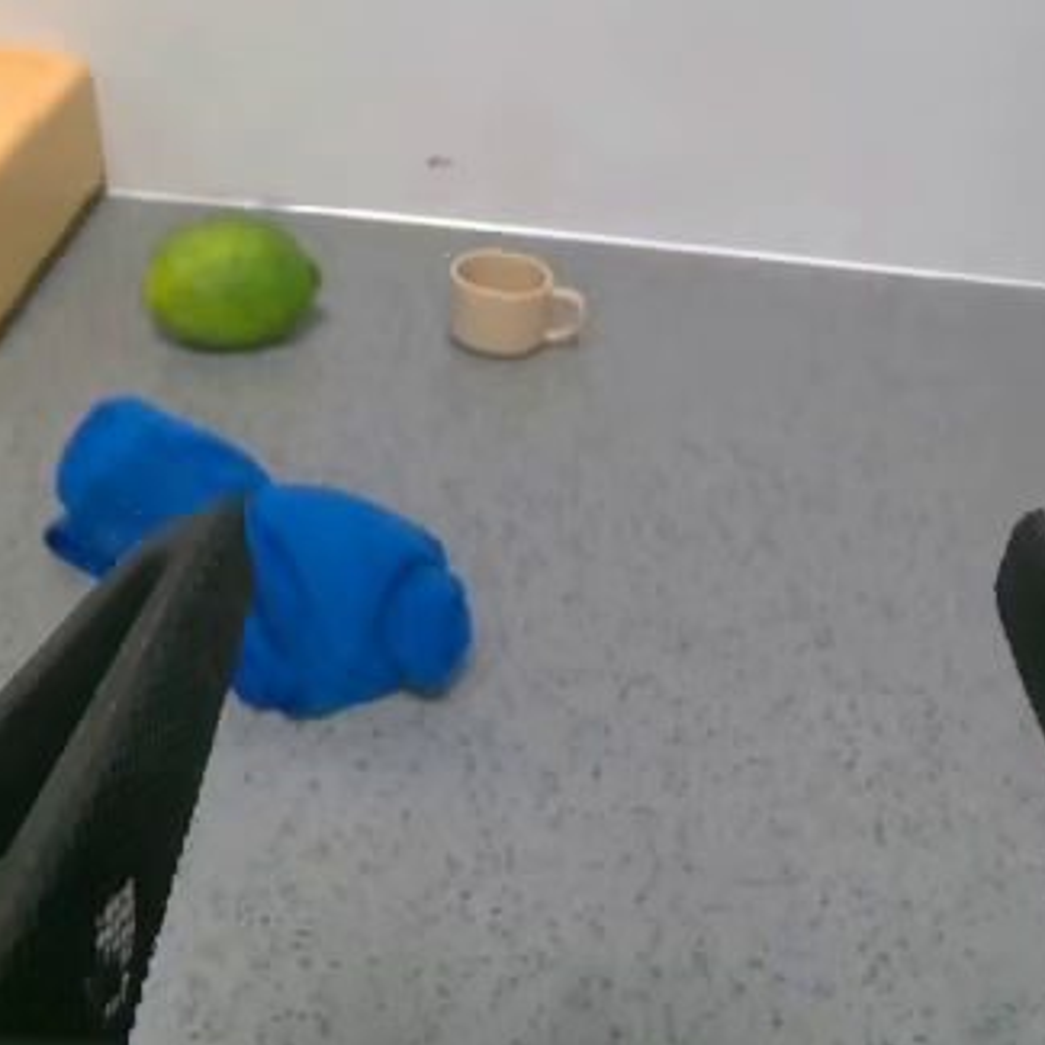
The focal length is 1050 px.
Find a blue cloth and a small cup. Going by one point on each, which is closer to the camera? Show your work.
Blue cloth: pixel (355, 612), depth ~ 35.0 cm
Small cup: pixel (506, 290), depth ~ 57.4 cm
Depths: 35.0 < 57.4
Closer to the camera: blue cloth
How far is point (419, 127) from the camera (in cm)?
64.9
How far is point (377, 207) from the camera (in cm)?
68.1
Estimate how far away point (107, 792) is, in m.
0.080
